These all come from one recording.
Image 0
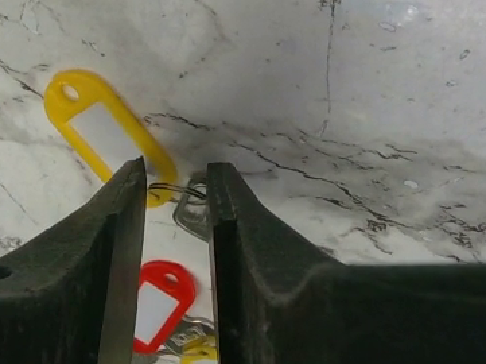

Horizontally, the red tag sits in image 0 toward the left.
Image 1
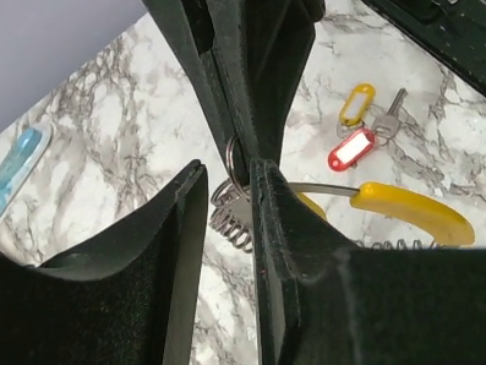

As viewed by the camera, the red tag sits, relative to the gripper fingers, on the right.
